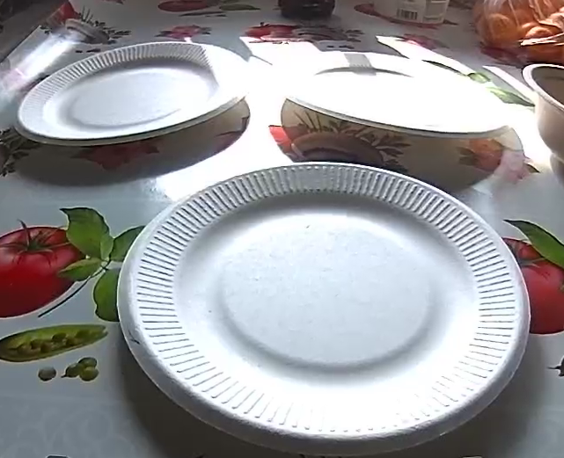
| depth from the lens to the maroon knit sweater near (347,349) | Not in frame. |
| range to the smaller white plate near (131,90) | 15.8 in. |
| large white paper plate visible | Yes. |
